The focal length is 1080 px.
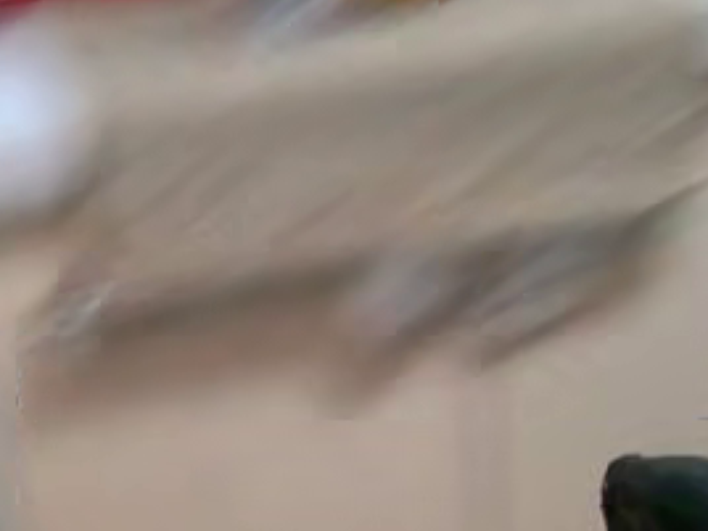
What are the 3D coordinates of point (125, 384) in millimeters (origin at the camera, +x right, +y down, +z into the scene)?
(-112, 58, 519)

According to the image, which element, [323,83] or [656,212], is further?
[656,212]

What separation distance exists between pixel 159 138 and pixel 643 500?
391 millimetres

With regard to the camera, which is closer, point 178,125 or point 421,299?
point 178,125

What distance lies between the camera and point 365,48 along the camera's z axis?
49.3 cm

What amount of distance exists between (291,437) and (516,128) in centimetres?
19.2

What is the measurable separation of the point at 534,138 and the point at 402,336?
12.0 cm

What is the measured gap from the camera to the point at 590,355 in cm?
63.2

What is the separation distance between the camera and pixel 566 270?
0.602m

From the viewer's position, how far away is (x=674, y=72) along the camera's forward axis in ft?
1.832

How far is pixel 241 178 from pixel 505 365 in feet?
0.679

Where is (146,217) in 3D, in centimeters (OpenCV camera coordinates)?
(-9.2, -2.1, 47.7)

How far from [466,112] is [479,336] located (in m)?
0.135

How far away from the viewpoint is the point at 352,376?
57.1 cm

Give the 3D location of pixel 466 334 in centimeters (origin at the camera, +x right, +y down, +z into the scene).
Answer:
(5.8, 3.8, 59.1)

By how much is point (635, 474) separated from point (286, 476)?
0.490m

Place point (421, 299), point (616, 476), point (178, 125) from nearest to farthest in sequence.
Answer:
point (616, 476)
point (178, 125)
point (421, 299)

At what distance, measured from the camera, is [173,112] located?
0.465 metres

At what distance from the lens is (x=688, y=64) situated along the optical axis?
56.0 cm

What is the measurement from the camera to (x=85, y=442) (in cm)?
52.2

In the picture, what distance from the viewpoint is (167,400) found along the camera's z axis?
0.531 meters

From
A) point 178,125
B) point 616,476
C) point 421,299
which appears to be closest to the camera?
point 616,476
